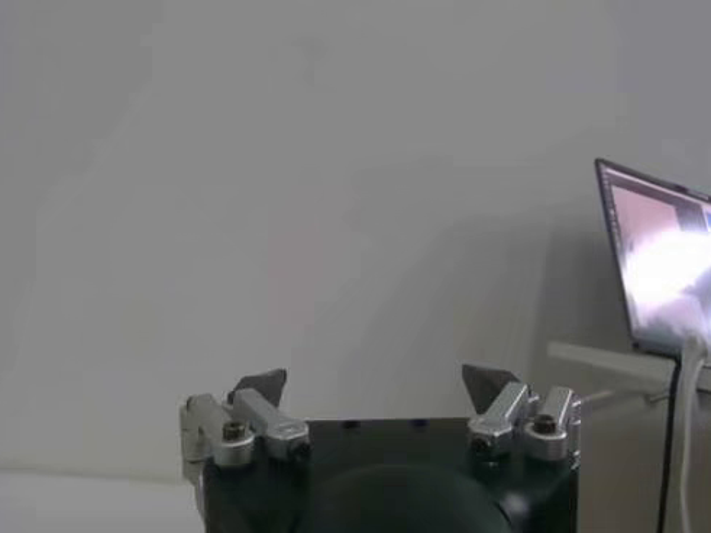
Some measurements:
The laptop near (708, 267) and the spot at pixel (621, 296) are 18.3 cm apart.
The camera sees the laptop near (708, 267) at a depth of 62.1 cm.
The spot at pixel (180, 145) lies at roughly 54.6 cm from the camera.
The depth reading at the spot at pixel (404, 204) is 61.7 cm.
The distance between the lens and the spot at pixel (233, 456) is 13.8 cm.
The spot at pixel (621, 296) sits 54.4 cm from the camera.
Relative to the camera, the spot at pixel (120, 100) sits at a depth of 53.1 cm.
